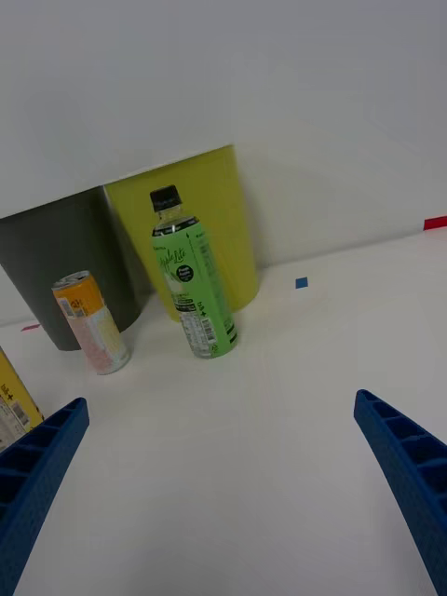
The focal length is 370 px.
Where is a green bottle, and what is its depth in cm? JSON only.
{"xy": [182, 249], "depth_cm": 39.5}
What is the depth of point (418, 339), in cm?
37.5
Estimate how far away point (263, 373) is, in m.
0.397
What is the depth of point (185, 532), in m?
0.257
